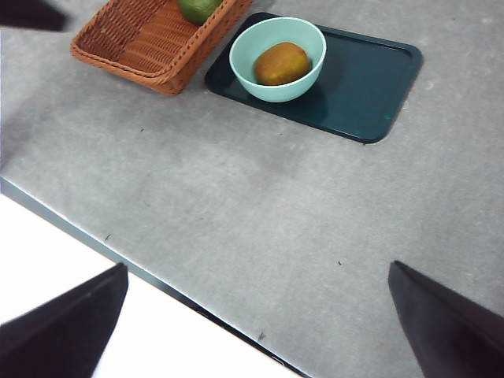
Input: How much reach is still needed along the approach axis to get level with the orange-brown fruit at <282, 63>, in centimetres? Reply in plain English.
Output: The approach depth from the fingertips to the orange-brown fruit at <282, 63> is about 36.9 cm.
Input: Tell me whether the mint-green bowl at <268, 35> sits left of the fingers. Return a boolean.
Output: false
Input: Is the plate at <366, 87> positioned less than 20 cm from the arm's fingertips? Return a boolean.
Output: false
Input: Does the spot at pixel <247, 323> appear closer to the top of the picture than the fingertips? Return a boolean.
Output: False.
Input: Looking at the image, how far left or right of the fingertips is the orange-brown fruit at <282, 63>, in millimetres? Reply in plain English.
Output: The left/right gap between the gripper fingers and the orange-brown fruit at <282, 63> measures 30 mm right.
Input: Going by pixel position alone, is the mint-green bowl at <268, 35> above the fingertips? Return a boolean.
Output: True.
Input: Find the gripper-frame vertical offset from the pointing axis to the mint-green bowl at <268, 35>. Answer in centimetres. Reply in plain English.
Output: The up/down offset of the mint-green bowl at <268, 35> from the tool axis, in the gripper's own frame, is 9.0 cm up.
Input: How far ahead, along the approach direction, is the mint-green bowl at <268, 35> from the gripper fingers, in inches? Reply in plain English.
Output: To be level with the mint-green bowl at <268, 35>, the gripper must still advance 16.5 in.
